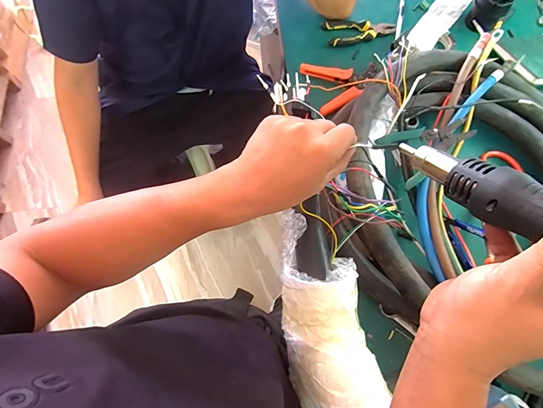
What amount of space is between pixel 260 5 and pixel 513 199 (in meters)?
1.278

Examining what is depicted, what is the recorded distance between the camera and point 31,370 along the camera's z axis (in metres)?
0.203

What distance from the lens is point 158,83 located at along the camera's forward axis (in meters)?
0.855

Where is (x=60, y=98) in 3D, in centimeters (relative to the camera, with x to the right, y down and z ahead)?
(-51.4, -25.7, 76.5)

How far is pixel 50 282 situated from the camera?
10.61 inches

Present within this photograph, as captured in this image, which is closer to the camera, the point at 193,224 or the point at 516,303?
the point at 516,303

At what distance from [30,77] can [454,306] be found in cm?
226.5

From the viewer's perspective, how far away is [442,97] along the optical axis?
2.026ft

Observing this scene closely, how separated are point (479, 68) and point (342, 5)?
31.6cm

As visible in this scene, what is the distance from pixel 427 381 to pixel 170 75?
2.840 feet

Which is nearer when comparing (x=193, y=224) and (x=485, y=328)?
(x=485, y=328)

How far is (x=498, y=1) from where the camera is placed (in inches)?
28.17

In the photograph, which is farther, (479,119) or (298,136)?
(479,119)

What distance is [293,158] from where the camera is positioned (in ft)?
0.835

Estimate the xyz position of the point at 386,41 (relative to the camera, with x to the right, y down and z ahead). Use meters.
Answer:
(0.267, -0.376, 0.728)

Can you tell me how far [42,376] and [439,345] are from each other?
25.9 cm

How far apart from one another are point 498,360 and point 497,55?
0.659m

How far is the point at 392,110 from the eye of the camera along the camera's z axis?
0.594 meters

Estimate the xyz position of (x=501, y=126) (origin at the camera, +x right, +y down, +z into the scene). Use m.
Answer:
(0.458, -0.154, 0.625)

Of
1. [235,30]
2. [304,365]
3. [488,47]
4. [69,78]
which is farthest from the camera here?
[235,30]

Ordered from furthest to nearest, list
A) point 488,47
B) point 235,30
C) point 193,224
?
point 235,30, point 488,47, point 193,224

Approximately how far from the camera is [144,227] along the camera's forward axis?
278 millimetres

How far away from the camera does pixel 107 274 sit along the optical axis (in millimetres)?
294
